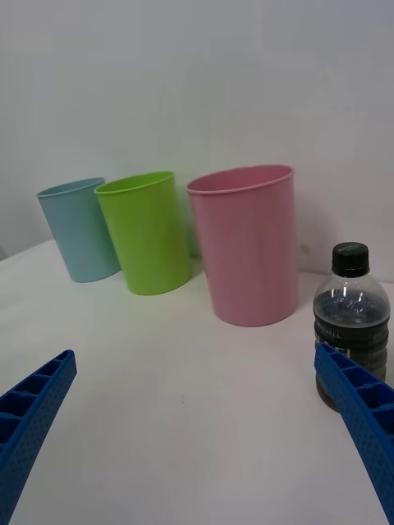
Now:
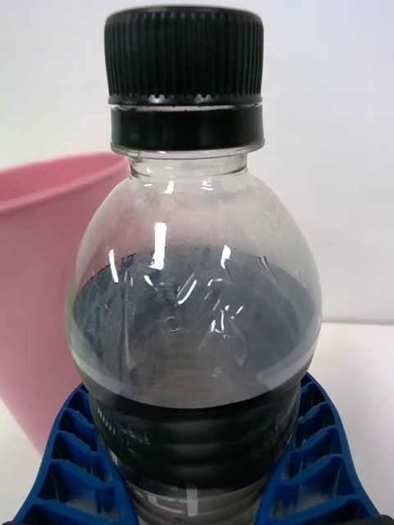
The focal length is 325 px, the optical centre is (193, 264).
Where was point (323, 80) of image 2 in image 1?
out of view
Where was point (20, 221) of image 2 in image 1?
[255, 190]
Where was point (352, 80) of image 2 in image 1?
out of view
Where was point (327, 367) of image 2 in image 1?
out of view
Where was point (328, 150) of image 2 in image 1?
out of view
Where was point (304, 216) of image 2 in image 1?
out of view
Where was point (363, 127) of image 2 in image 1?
out of view
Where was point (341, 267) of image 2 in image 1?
out of view
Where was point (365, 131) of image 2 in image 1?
out of view
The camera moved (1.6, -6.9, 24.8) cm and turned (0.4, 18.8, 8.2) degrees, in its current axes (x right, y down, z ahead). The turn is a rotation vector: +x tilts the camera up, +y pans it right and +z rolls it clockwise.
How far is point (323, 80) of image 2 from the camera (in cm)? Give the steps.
Match in image 1: out of view, so can't triangulate
Depth: about 26.2 cm
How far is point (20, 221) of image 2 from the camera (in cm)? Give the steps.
Match in image 1: (255, 190)
Lens distortion: small
With the camera's turn undone = (255, 190) rotated by (-0.4, -18.8, -8.2) degrees = (137, 192)
Shift in x = 137 - 20 = 117 px
Pixels from centre = 137 - 193 = -56 px
Depth = (focal length * move right - pixels from centre * move ahead) / shift = (325 * 1.6 - (-56) * 24.8) / 117 = (520 - (-1388.8)) / 117 = 1908.8 / 117 = 16.3 cm
